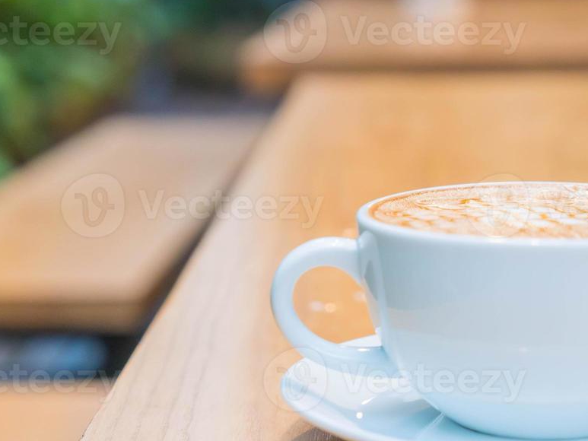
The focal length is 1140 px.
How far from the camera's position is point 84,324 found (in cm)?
143

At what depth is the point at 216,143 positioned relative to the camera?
260cm

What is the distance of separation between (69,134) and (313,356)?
4.24 m

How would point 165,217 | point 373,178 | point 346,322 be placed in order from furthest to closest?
1. point 165,217
2. point 373,178
3. point 346,322

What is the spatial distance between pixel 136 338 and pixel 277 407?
119 centimetres

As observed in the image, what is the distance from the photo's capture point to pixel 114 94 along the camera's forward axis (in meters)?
5.00

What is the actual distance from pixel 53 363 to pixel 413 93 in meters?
1.30

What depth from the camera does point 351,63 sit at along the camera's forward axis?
1813mm

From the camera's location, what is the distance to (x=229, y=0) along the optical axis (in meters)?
5.55

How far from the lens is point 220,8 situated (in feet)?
18.2

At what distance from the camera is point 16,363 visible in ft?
8.49

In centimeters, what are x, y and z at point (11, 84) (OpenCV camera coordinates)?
(-93, -45, 378)

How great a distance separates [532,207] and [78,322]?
109 cm

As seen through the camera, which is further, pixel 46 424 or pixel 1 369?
pixel 1 369

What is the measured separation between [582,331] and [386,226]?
74mm

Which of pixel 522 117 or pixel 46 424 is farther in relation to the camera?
pixel 522 117

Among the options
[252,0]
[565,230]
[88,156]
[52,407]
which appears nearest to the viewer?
[565,230]

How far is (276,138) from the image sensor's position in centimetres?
118

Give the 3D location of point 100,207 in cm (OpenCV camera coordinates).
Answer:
(-31, -2, 186)

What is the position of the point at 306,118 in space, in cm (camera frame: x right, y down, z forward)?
(1, -12, 133)

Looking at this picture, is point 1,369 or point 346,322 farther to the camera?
point 1,369

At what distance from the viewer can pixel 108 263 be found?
1.51 m

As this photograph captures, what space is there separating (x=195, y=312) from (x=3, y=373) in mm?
2018
